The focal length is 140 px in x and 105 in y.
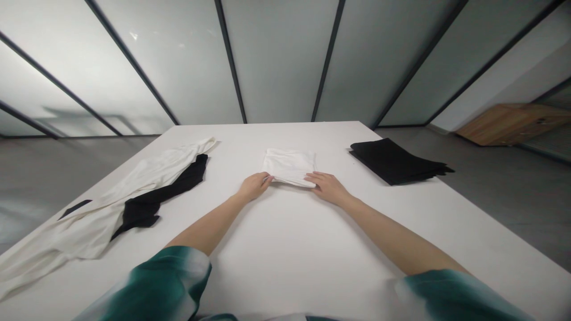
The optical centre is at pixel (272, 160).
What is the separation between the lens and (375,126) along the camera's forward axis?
7.896 feet

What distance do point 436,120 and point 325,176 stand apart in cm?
359.1

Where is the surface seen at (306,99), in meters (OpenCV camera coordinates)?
(0.433, -1.050, 1.786)

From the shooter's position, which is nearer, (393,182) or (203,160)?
(393,182)

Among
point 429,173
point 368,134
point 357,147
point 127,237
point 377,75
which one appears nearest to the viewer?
point 127,237

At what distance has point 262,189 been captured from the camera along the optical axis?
41.0 centimetres

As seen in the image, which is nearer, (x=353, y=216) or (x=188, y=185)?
(x=353, y=216)

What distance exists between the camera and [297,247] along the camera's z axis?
30.7 centimetres

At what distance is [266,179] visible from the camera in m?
0.43

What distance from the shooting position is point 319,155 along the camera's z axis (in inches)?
23.50

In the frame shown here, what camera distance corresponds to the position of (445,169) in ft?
1.45

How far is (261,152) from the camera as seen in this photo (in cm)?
62.7

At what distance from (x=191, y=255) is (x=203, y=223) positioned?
0.07 metres

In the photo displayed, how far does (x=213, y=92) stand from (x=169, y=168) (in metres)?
1.61

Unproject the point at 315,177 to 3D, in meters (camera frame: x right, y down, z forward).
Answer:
(0.134, 0.066, 0.435)

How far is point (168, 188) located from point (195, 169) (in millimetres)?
121

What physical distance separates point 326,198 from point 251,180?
0.745 feet

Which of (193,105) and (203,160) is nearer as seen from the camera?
(203,160)

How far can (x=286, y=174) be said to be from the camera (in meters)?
0.49

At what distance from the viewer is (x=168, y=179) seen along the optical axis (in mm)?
483

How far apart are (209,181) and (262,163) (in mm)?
218

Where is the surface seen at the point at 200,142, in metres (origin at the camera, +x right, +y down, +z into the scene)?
(-0.356, -0.119, 0.675)

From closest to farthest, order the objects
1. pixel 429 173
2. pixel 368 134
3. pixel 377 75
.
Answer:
pixel 429 173 → pixel 368 134 → pixel 377 75
